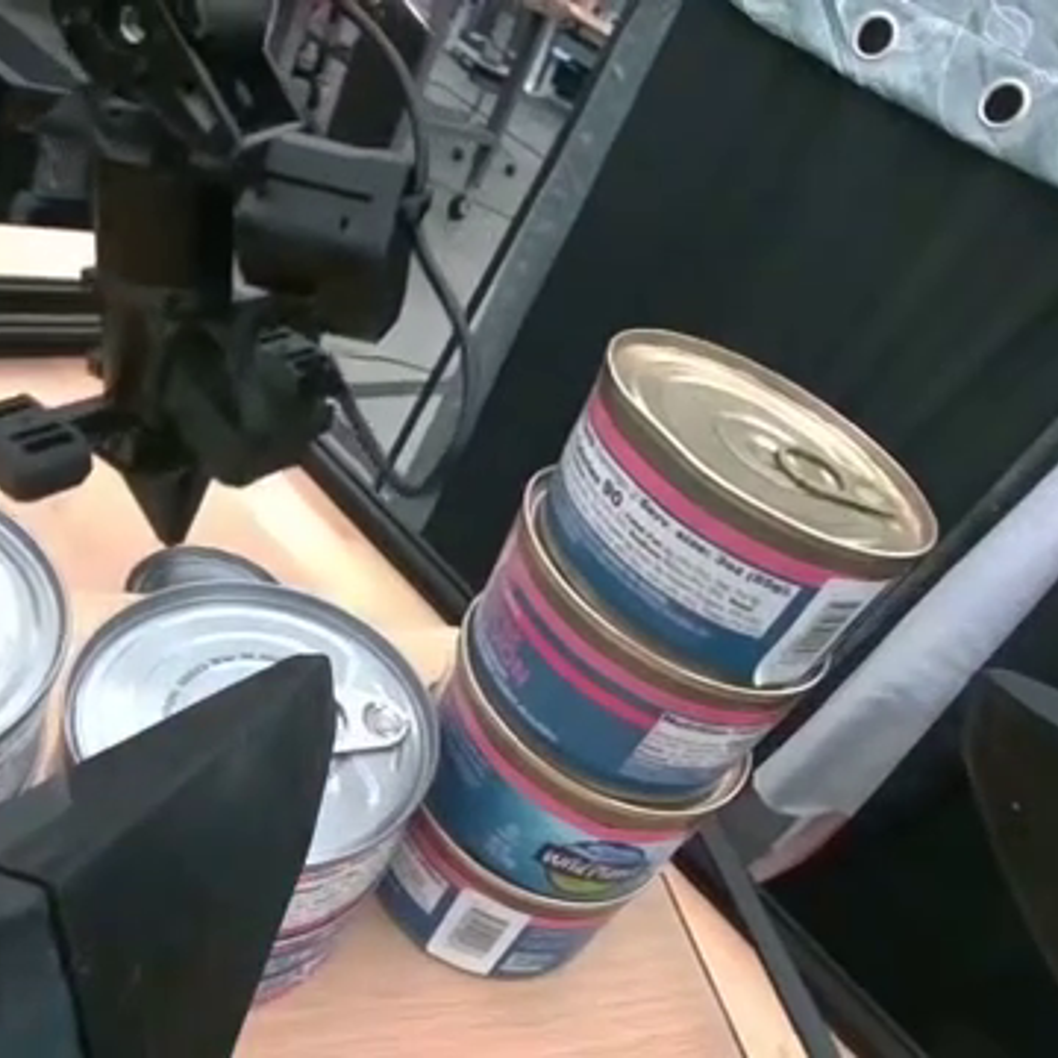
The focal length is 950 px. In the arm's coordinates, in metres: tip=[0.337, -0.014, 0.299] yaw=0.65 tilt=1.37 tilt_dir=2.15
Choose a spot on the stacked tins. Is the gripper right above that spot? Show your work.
Stacked tins: pixel (683, 662)
Going straight down, the gripper lands at: (448, 1047)
Error right in the picture: about 0.035 m
Error up in the picture: about 0.075 m
Picture right, in the arm's axes = (cos(yaw), sin(yaw)) = (cos(0.65), sin(0.65)) = (0.796, 0.605)
Picture up, in the arm's axes = (-sin(yaw), cos(yaw)) = (-0.605, 0.796)
Move = error right * picture right + error up * picture up = 0.035 * (0.796, 0.605) + 0.075 * (-0.605, 0.796) = (-0.018, 0.081) m
Goal = tip + move = (0.337, -0.014) + (-0.018, 0.081) = (0.319, 0.067) m
Length of the move = sqrt((-0.018)^2 + 0.081^2) = 0.083 m
Lined up (within 0.02 m)? 0.083 >= 0.02, so no
